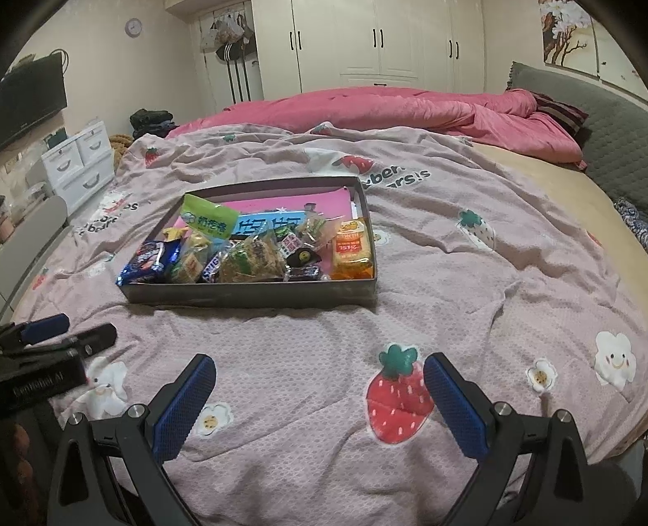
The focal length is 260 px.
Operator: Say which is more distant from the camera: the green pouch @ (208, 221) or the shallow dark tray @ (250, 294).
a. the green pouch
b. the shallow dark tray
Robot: a. the green pouch
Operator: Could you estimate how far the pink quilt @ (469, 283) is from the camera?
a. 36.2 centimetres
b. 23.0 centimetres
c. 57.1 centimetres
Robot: b. 23.0 centimetres
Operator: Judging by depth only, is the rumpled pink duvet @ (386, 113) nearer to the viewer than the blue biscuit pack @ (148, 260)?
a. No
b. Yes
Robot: a. No
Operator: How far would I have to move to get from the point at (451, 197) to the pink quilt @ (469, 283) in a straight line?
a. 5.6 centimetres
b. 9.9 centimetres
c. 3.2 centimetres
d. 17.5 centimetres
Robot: d. 17.5 centimetres
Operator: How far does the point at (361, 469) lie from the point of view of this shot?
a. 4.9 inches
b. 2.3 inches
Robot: a. 4.9 inches
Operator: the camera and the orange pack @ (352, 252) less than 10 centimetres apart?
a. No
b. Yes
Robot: a. No
